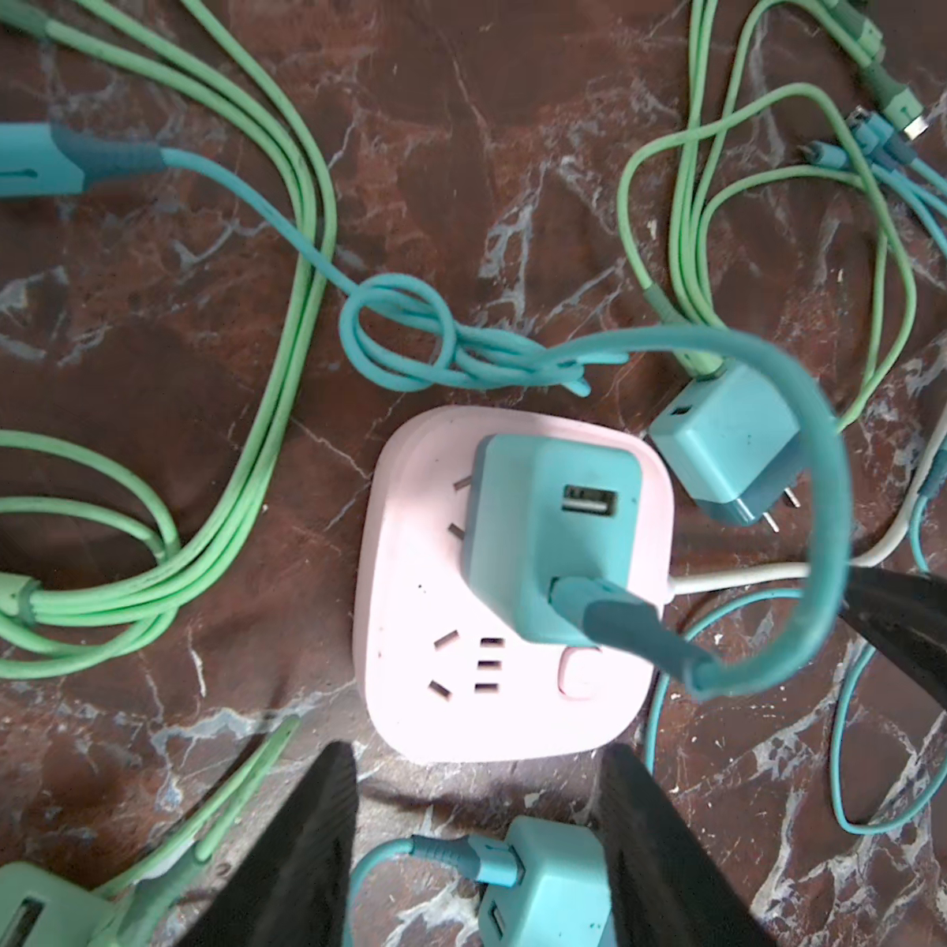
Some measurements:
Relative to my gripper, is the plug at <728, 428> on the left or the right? Right.
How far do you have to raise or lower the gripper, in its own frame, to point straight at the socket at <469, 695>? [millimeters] Down: 36 mm.
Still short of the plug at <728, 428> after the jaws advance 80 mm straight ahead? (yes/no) Yes.
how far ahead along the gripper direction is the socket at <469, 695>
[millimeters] About 49 mm.
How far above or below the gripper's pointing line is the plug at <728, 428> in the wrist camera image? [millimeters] Up: 17 mm.
